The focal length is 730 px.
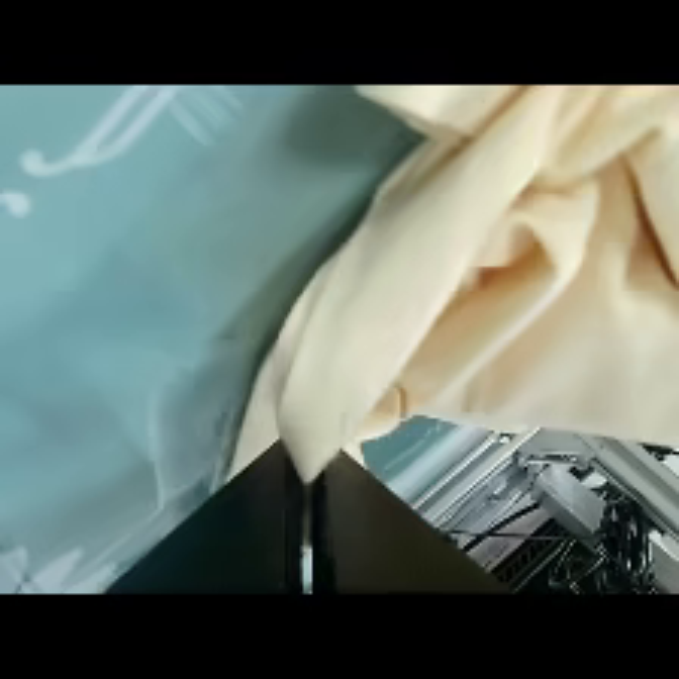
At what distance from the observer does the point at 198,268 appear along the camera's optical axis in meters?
0.146

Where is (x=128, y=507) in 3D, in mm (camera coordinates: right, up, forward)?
(-50, -42, 194)

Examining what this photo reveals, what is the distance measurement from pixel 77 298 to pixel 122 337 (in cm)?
1.8

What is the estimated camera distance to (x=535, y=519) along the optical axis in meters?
0.538

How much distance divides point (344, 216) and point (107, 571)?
0.125 meters

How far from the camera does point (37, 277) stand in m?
0.122

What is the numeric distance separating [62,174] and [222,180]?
0.031 meters

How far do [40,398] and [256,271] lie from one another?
5.1cm

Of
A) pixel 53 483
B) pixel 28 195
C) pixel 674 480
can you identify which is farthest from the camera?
pixel 674 480

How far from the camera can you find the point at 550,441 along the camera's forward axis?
39.1 centimetres

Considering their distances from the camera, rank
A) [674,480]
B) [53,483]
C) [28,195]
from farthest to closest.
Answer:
[674,480] → [53,483] → [28,195]

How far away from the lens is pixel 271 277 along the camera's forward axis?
16.4cm

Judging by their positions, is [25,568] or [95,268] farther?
[25,568]

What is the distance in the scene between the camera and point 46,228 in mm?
116

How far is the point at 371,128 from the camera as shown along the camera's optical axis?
0.147m

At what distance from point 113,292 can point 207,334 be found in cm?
3.2

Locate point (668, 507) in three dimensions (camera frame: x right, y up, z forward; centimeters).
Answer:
(18.0, -8.0, 37.2)

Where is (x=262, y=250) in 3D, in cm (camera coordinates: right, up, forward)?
(-1.1, 2.2, 15.5)

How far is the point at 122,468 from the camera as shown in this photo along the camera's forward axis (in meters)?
0.179

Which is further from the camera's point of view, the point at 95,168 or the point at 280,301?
the point at 280,301

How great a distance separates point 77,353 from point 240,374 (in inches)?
1.98

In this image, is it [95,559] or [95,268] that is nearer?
[95,268]

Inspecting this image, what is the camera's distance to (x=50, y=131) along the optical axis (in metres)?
0.104
